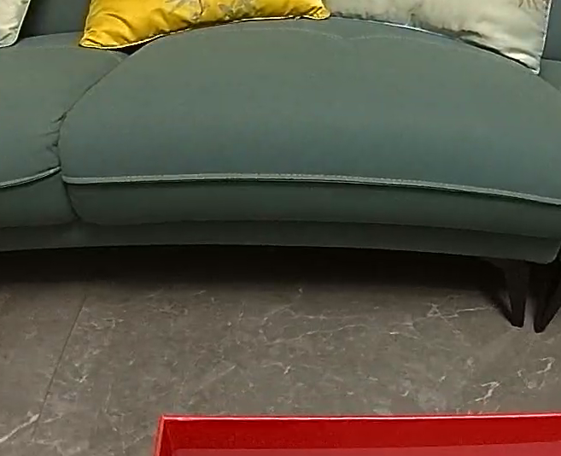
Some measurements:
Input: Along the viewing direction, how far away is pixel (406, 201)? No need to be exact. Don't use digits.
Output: Sixty-two centimetres.
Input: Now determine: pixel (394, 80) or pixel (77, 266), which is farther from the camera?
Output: Pixel (77, 266).
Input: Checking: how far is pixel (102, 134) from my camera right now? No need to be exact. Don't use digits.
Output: Sixty-two centimetres.
